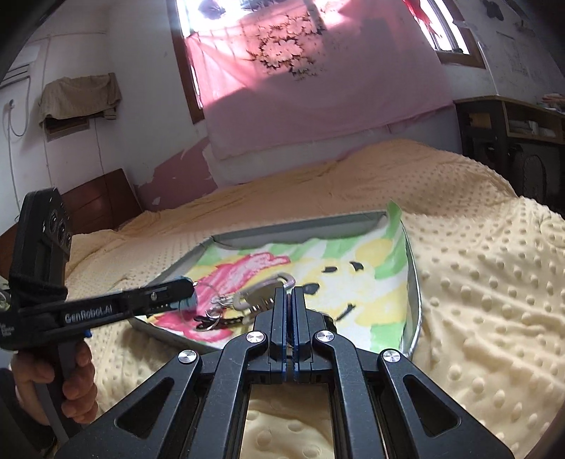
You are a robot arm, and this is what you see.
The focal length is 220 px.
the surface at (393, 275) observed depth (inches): 7
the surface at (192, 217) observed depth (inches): 41
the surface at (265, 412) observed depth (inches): 4
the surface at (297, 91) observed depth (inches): 35
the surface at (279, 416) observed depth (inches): 4
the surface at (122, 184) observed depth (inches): 55
